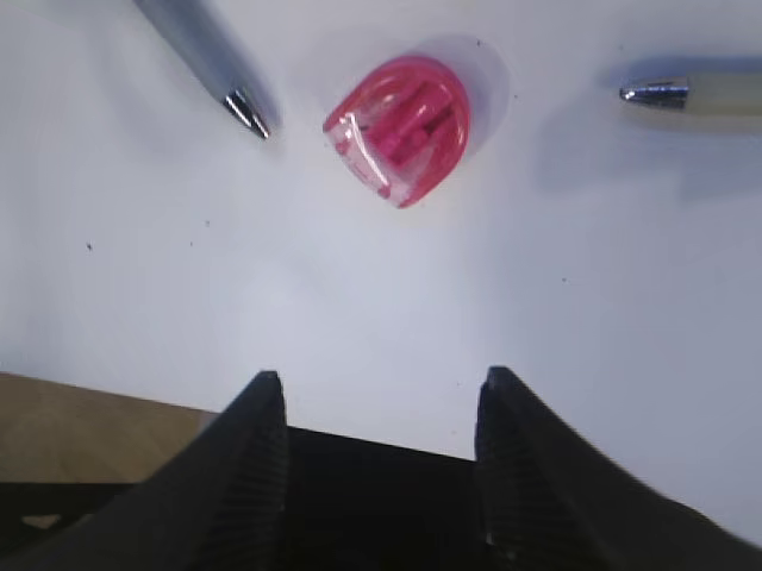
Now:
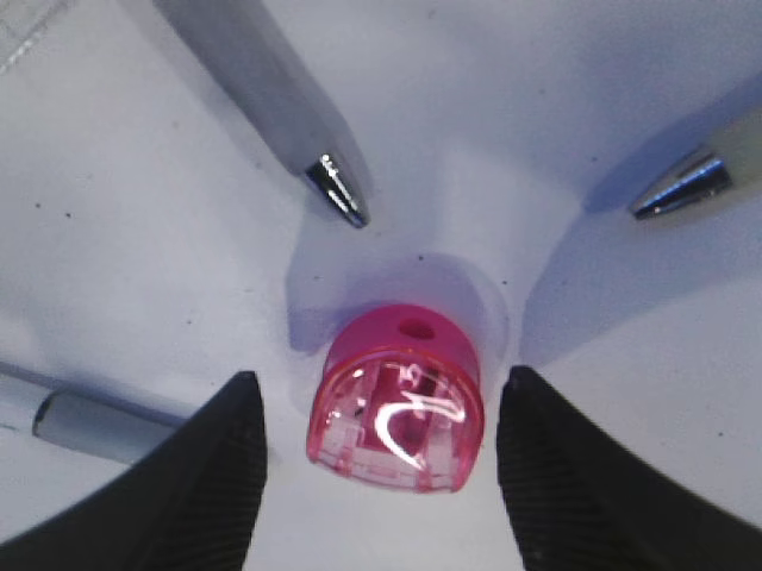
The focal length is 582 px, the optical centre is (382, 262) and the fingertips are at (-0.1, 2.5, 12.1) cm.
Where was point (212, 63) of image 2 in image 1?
out of view
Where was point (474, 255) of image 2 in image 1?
[510, 64]
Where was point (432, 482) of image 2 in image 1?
[390, 194]
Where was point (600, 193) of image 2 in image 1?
[609, 73]
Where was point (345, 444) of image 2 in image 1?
[349, 137]
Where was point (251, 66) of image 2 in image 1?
out of view
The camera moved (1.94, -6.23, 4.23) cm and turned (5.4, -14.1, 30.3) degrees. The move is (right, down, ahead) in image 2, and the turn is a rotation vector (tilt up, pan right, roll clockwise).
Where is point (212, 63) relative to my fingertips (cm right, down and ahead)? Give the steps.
Match in image 1: out of view, so can't triangulate
Depth ≈ 10.4 cm
Right of the camera = (x − centre x) × depth ÷ focal length = (212 − 382) × 10.4 ÷ 582 = -3.0 cm
Down from the camera = (y − centre y) × depth ÷ focal length = (63 − 262) × 10.4 ÷ 582 = -3.6 cm
From the fingertips = (right, down, depth) − fingertips = (-3.0, -3.6, 10.4) − (-0.1, 2.5, 12.1) = (-2.9, -6.1, -1.7) cm
If I closed now, would that point be between the fingertips? no
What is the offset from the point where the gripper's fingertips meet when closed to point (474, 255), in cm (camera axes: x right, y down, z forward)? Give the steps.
Match in image 1: (510, 64)
Lens distortion: small
Corrected for the turn = (510, 64) rotated by (-5.4, 14.1, -30.3) degrees = (546, 35)
Disparity in y = 35 − 255 = -220 px
Pixels from centre = 35 − 262 = -227 px
Depth = (focal length × move down − pixels from centre × move ahead) ÷ disparity = (582 × (-6.23) − (-227) × 4.23) ÷ (-220) = (-3625.86 − (-960.21)) ÷ (-220) = -2665.65 ÷ (-220) = 12.1 cm
Right of the camera = (x − centre x) × depth ÷ focal length = (474 − 382) × 12.1 ÷ 582 = 1.9 cm
Down from the camera = (y − centre y) × depth ÷ focal length = (255 − 262) × 12.1 ÷ 582 = -0.1 cm
From the fingertips = (right, down, depth) − fingertips = (1.9, -0.1, 12.1) − (-0.1, 2.5, 12.1) = (2.0, -2.6, 0.0) cm
If I closed now, would that point be between the fingertips? no
